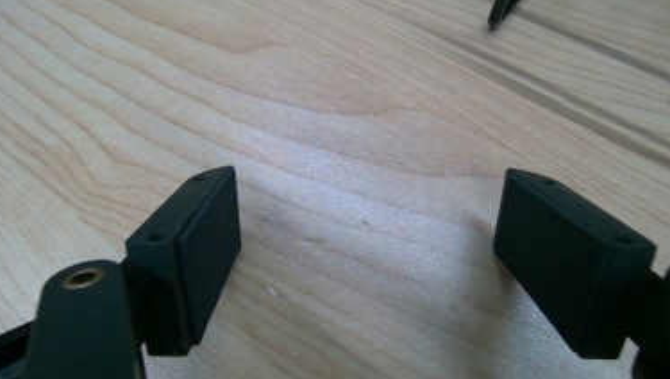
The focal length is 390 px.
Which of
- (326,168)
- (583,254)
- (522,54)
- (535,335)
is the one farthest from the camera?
(522,54)

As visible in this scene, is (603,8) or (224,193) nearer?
(224,193)

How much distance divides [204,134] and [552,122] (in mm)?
111

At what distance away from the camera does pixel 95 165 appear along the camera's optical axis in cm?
11.6

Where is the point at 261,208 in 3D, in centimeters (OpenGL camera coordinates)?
(-2.1, -0.5, -11.0)

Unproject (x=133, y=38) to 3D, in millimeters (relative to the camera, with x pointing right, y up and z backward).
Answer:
(-74, 55, -141)

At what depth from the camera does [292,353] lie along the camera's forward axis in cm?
9.3

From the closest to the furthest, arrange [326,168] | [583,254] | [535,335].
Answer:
1. [583,254]
2. [535,335]
3. [326,168]

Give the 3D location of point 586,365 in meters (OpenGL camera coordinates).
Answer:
(0.058, -0.041, -0.090)

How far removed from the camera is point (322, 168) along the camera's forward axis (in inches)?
4.56

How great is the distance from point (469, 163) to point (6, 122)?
14.7 centimetres

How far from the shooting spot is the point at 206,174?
8.8 cm

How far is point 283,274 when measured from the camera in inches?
4.00

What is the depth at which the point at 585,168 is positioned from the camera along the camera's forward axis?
0.379ft

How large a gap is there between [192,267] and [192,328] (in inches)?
0.42

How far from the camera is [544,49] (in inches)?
5.43

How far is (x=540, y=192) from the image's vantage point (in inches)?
3.07

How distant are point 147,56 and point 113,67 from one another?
12mm

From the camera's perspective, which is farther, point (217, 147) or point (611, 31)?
point (611, 31)

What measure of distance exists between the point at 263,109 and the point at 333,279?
6.0cm

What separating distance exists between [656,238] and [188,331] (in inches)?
4.73

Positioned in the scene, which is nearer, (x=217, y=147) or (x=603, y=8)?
(x=217, y=147)

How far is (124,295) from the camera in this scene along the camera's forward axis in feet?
0.188
